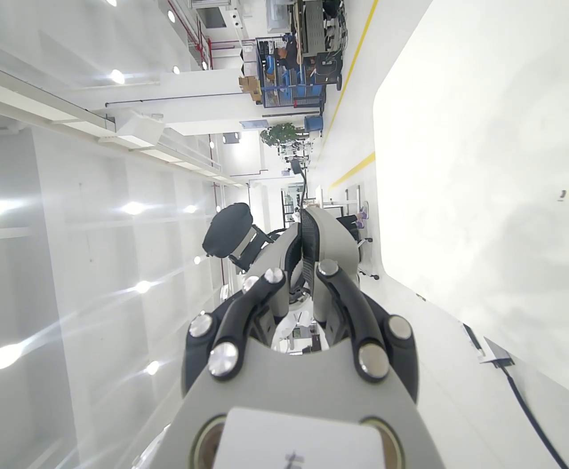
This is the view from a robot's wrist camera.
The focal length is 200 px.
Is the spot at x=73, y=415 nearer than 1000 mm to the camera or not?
No.
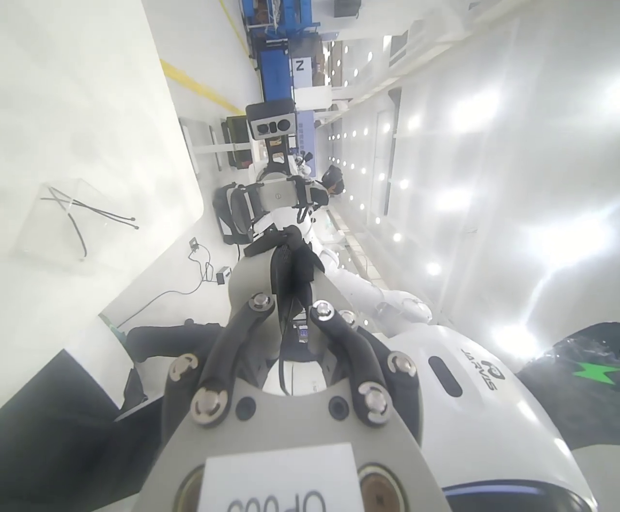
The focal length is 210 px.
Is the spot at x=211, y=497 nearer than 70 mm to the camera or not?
Yes.
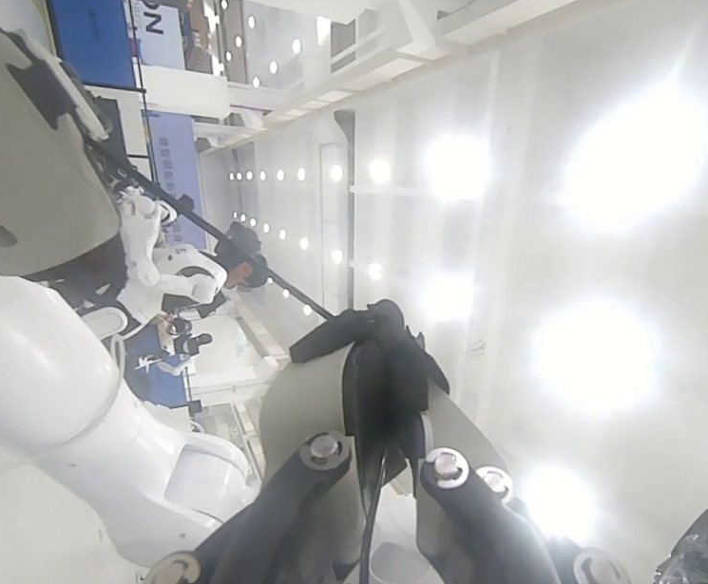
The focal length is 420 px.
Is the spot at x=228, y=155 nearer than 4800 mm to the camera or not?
No.
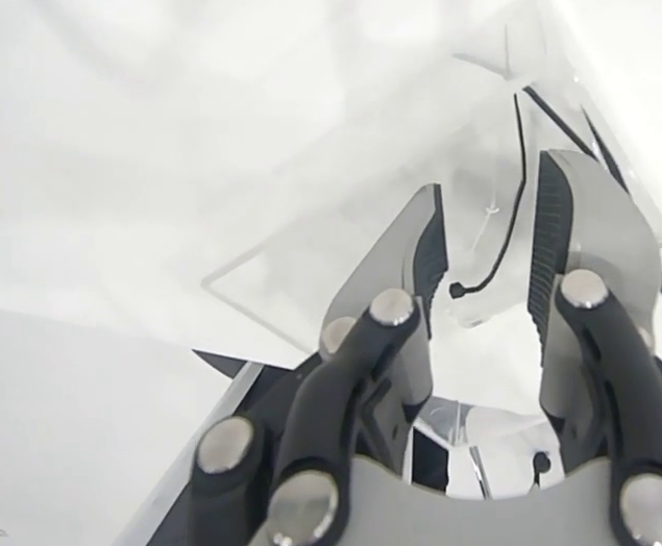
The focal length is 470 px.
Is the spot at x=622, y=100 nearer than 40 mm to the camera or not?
No.
